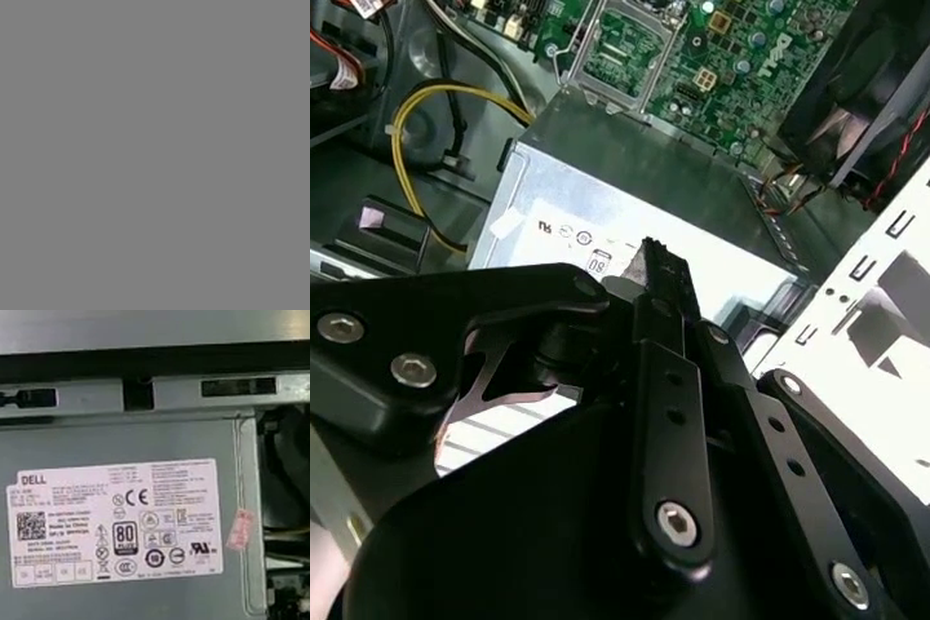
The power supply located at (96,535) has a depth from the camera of 9 inches.
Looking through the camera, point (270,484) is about 15 inches away.
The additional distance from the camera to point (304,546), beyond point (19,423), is 6 inches.
